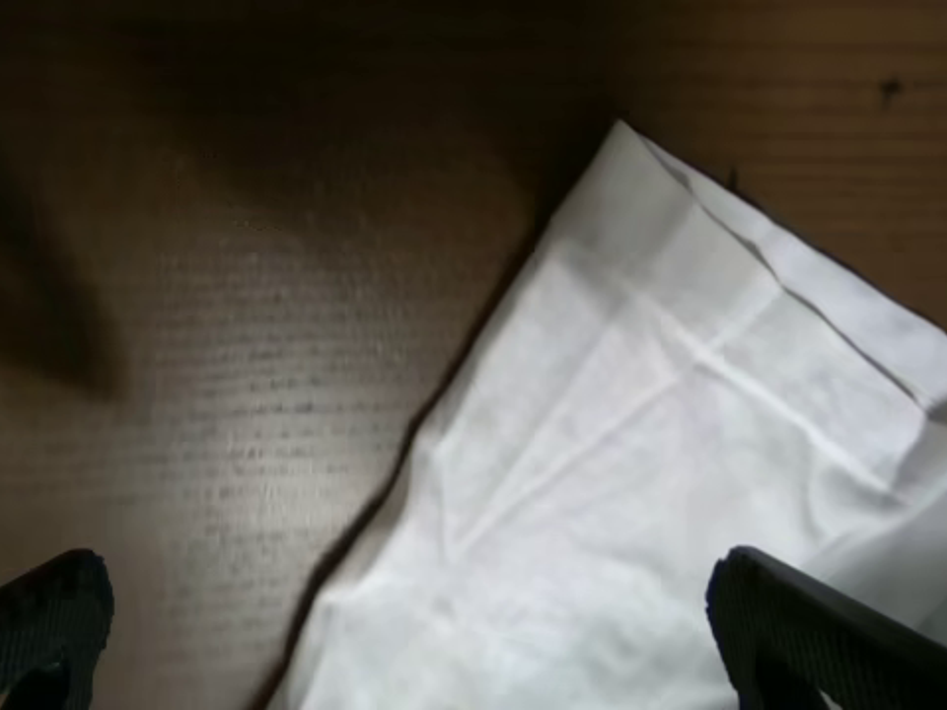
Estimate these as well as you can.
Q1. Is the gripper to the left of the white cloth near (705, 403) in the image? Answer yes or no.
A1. yes

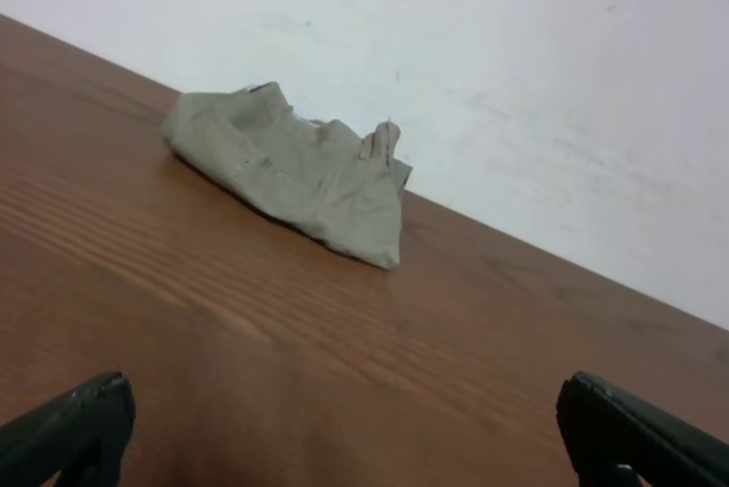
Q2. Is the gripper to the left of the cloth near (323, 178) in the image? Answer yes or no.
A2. no

